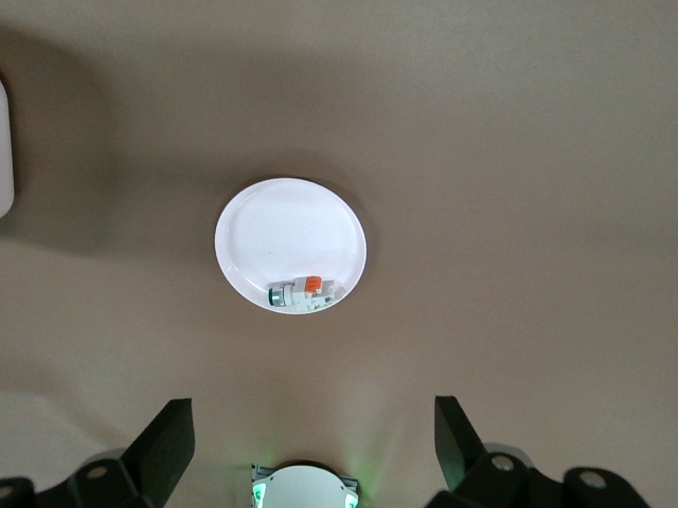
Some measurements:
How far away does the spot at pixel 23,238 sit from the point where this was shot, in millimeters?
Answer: 530 mm
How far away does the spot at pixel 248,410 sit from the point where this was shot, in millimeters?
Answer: 654 mm
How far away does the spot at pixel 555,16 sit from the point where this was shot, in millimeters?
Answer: 388 mm
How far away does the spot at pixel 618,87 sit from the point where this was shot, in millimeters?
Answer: 413 mm
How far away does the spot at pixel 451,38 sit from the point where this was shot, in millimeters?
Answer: 401 mm
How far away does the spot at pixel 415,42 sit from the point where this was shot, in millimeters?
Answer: 404 mm
